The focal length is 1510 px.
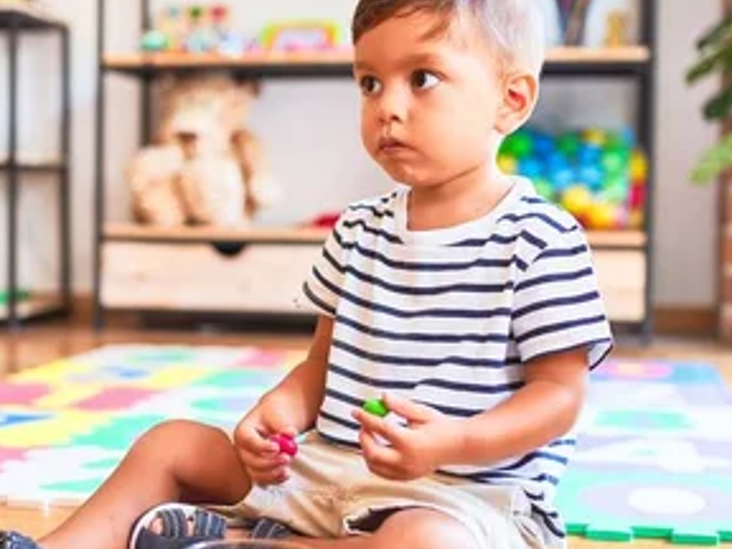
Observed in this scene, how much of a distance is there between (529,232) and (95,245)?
2431 mm

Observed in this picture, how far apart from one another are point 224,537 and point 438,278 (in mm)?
267

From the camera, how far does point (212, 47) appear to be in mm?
3350

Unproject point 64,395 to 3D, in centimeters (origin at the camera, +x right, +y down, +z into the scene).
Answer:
(-45, 18, 224)

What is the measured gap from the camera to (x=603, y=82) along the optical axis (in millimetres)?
3502

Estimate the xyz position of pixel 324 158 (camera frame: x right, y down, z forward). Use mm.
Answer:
(-101, -277, 3611)

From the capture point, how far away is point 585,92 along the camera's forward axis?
3506mm

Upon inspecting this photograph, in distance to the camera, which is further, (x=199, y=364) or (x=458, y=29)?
(x=199, y=364)

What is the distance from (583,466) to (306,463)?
0.61 m

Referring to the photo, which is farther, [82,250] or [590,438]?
[82,250]

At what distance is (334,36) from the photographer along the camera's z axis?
3.46 meters

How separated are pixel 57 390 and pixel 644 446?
92cm

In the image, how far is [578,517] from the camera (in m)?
1.46

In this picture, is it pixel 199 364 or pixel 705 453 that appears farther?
pixel 199 364

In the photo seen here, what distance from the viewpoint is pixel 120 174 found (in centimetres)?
371

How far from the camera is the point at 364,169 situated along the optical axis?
3589 millimetres

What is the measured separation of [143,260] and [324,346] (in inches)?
84.4

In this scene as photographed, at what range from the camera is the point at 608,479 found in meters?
1.66

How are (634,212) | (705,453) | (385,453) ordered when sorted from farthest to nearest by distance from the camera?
1. (634,212)
2. (705,453)
3. (385,453)

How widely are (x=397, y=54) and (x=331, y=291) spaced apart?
0.72 feet

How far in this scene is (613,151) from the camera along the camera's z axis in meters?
3.25

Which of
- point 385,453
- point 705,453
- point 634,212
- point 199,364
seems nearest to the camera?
point 385,453

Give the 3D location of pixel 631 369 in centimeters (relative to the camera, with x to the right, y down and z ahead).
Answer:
(47, 17, 269)
